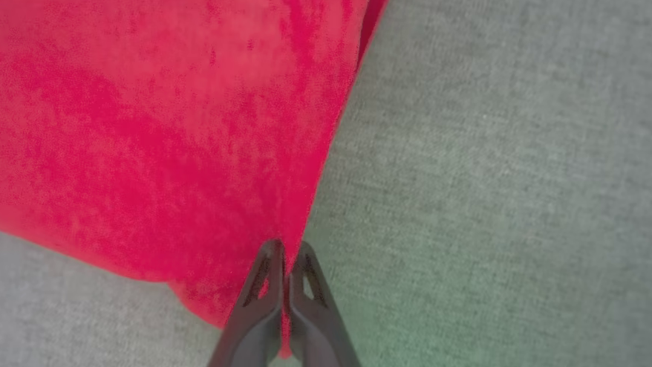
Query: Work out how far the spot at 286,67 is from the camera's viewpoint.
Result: 10.2 centimetres
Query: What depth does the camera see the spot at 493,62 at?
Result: 11.3 centimetres
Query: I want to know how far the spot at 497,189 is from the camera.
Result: 11.1 centimetres
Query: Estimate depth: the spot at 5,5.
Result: 9.6 centimetres
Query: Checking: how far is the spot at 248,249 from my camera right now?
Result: 10.3 centimetres
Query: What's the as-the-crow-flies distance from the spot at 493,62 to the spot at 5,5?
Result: 14.4 centimetres
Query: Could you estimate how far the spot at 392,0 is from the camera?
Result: 11.2 centimetres
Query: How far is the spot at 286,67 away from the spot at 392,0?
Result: 3.9 centimetres
